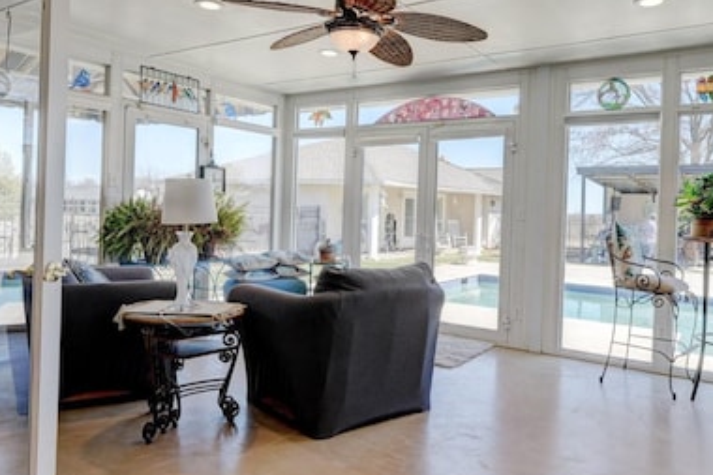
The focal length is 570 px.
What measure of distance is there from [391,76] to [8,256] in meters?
4.08

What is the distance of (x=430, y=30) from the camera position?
9.66 ft

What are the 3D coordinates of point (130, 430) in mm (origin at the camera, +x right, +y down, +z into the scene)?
(-1240, 1062, 3269)

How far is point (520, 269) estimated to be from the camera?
5222mm

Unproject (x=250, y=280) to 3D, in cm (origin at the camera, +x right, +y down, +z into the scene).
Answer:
(-97, 39, 538)

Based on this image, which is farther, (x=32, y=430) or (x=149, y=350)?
(x=149, y=350)

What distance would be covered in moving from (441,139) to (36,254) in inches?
171

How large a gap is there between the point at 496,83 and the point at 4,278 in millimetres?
4295

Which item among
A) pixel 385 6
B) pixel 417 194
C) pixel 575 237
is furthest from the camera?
pixel 417 194

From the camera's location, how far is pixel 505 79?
5251 millimetres

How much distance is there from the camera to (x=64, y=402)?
361cm

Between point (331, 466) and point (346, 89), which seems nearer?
point (331, 466)

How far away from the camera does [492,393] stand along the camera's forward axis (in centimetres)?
396

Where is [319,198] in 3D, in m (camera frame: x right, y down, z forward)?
(-0.41, -0.48, 6.70)

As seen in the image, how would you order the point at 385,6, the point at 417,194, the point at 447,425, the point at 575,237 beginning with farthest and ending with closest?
the point at 417,194 → the point at 575,237 → the point at 447,425 → the point at 385,6

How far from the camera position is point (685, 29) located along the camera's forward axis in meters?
3.82

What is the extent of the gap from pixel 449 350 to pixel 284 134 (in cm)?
330

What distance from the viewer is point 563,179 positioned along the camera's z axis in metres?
4.98

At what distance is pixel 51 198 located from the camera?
2070mm

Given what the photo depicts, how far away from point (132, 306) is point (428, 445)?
5.99 ft

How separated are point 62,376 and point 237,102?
3644 mm

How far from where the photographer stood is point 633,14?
11.8ft

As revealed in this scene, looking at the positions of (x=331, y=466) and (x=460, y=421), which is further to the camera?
(x=460, y=421)
